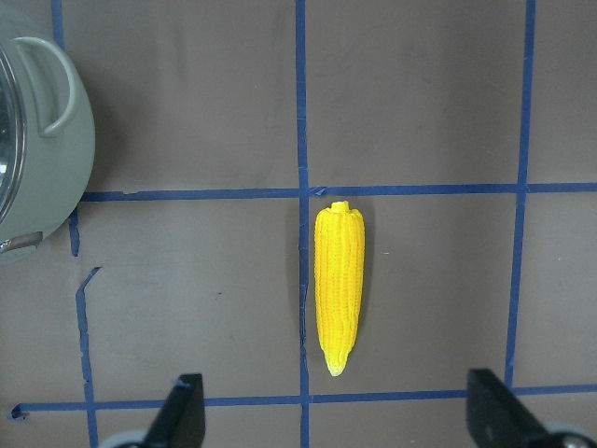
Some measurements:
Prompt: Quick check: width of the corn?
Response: Roughly 1.8 inches.

